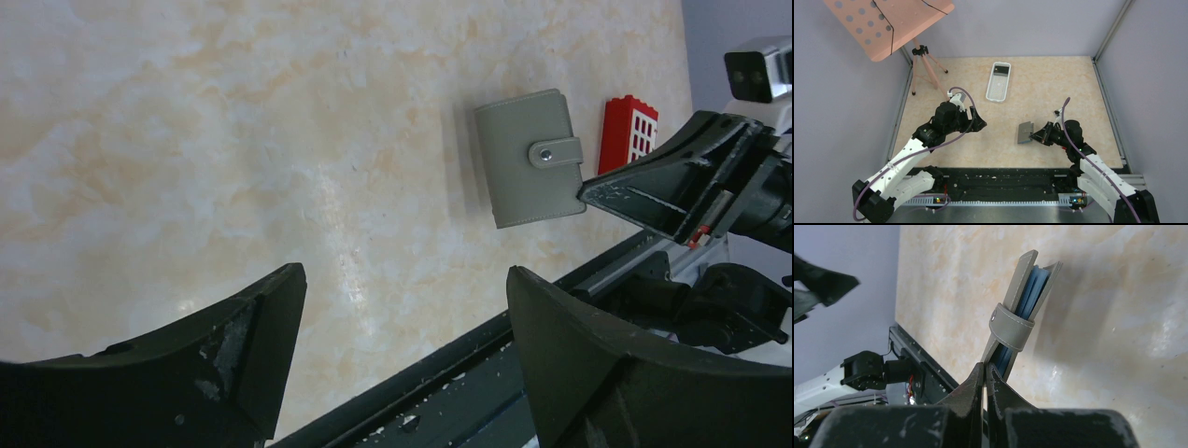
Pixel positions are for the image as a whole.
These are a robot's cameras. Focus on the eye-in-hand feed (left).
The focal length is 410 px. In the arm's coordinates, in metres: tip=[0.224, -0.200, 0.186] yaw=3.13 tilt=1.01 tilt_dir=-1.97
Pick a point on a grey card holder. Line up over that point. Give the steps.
Grey card holder: at (522, 158)
Where the gripper would land: (283, 256)
Gap right in the picture ≈ 0.180 m
Gap up in the picture ≈ 0.081 m
Picture right, in the arm's axes = (cos(yaw), sin(yaw)) = (cos(3.13), sin(3.13)) = (-1.000, 0.012)
Picture up, in the arm's axes = (-sin(yaw), cos(yaw)) = (-0.012, -1.000)
Move = gap right · picture right + gap up · picture up = 0.180 · (-1.000, 0.012) + 0.081 · (-0.012, -1.000) = (-0.181, -0.079) m
Goal = tip + move = (0.224, -0.200) + (-0.181, -0.079) = (0.043, -0.279) m
Distance to move = √((-0.181)² + (-0.079)²) = 0.197 m
Already lined up (within 0.02 m)? 0.197 ≥ 0.02, so no
